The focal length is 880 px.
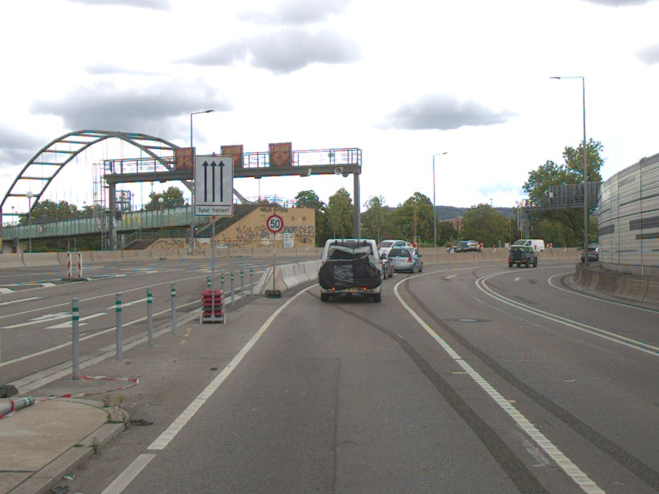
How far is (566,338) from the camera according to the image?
16.5m

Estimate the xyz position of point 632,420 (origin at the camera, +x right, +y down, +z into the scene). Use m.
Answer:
(2.91, 1.59, 8.30)

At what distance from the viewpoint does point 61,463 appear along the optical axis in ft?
20.6

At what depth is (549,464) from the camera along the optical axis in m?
6.55

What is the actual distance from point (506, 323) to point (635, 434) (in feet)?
41.1

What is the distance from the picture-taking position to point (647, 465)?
6.47 metres

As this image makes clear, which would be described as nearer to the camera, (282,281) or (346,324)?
(346,324)

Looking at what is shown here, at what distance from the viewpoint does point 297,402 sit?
9283mm

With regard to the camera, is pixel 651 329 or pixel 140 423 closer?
pixel 140 423

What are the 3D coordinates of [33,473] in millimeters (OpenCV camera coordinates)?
(-2003, 1461, 6020)

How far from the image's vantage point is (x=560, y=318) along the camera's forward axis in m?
21.9

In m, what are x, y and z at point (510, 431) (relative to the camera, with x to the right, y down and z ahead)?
(1.61, 1.57, 7.71)

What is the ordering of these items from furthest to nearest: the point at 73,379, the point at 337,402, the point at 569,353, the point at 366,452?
the point at 569,353, the point at 73,379, the point at 337,402, the point at 366,452

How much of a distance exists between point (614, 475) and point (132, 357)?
874 centimetres

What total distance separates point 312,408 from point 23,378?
4460 mm

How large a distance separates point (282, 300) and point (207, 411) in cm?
1935

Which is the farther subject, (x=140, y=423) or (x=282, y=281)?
(x=282, y=281)

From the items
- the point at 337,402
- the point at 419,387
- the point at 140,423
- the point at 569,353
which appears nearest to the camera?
the point at 140,423

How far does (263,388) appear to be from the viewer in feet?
33.4

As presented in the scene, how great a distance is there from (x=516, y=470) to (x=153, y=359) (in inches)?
311

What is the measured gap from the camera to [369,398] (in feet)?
31.1

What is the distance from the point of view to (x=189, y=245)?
6940cm

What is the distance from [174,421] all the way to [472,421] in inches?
110
